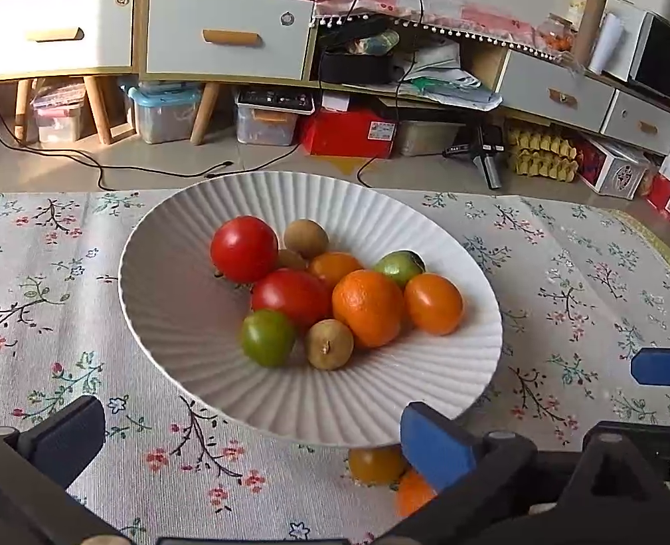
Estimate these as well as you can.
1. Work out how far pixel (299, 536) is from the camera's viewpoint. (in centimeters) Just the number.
19.2
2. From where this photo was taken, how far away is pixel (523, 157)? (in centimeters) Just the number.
143.6
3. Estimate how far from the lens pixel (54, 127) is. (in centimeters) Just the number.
101.7
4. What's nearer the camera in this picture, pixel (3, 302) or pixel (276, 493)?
pixel (276, 493)
